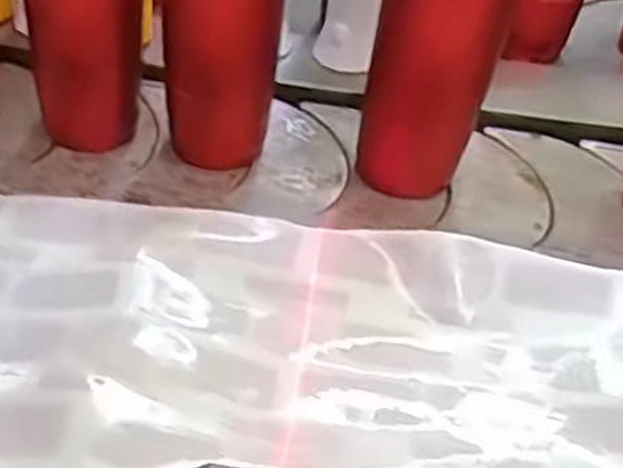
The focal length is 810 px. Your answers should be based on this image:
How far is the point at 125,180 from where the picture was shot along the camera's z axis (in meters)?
0.599

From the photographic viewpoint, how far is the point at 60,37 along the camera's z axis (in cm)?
56.2

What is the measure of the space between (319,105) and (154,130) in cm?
14.4

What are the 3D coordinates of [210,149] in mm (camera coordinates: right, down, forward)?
(-78, -63, 614)

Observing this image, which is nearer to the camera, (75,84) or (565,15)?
(75,84)

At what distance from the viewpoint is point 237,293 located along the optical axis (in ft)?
1.537

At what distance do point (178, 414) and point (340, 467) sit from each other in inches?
3.31

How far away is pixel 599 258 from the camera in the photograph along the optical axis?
60.0 cm

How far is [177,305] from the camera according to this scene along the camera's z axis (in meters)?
0.452

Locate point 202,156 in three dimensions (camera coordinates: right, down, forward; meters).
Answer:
(-0.084, -0.059, 0.617)

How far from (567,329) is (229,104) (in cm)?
27.9

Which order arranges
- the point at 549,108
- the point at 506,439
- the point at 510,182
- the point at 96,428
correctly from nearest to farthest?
1. the point at 96,428
2. the point at 506,439
3. the point at 510,182
4. the point at 549,108

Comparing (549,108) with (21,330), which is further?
(549,108)

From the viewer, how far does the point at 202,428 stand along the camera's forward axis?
15.45 inches

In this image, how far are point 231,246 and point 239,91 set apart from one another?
147 mm

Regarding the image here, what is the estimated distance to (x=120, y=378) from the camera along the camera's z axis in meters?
0.404

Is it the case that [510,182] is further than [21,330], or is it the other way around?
[510,182]

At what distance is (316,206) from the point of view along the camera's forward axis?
0.604 meters

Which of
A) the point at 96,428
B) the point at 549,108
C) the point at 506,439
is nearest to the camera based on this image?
the point at 96,428

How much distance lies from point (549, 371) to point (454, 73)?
21.2 cm

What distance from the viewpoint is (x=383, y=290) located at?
492mm

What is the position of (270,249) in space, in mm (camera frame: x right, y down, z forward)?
(-26, 10, 498)

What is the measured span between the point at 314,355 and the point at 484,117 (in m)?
0.356
